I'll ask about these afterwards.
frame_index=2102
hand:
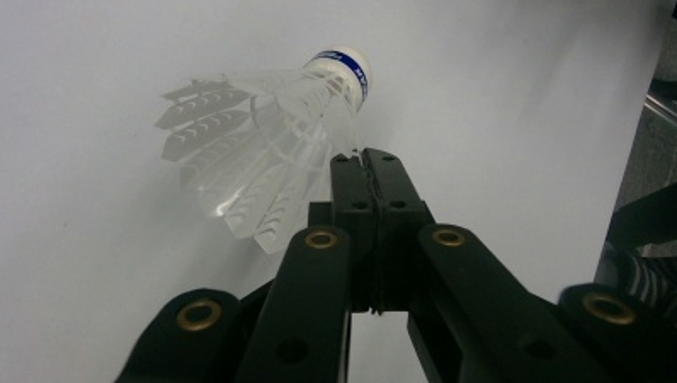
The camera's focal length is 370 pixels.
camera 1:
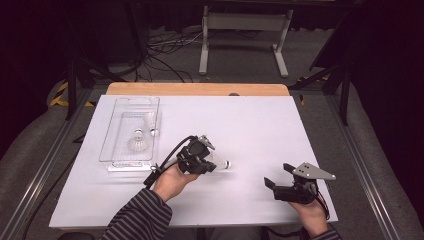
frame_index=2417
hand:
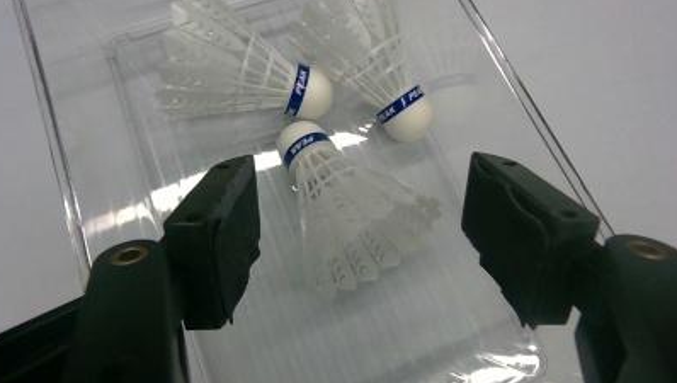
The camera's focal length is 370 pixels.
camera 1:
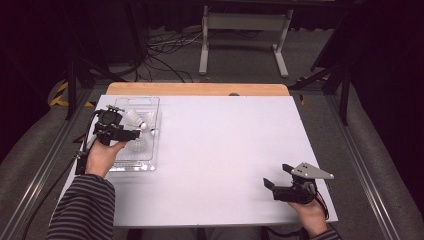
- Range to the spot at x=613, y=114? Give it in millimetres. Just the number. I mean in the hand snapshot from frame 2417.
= 223
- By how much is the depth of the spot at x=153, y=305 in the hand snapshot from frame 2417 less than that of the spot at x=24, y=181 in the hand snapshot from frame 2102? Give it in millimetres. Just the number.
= 93
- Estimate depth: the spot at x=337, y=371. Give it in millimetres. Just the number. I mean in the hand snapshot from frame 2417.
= 170
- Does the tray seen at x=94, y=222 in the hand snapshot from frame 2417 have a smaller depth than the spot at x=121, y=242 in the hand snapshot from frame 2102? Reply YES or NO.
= NO
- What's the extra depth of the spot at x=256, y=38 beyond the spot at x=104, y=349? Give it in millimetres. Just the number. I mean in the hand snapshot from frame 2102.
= 47
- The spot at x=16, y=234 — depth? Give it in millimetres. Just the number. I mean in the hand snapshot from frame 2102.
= 148
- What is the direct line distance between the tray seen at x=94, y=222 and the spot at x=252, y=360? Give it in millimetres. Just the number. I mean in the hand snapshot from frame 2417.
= 104
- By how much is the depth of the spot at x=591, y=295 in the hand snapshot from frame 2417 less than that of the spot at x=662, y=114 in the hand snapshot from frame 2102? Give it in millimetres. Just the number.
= 985
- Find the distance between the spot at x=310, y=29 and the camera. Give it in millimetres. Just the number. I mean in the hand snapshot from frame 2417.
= 165
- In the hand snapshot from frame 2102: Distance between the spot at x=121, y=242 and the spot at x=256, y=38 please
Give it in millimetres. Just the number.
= 118
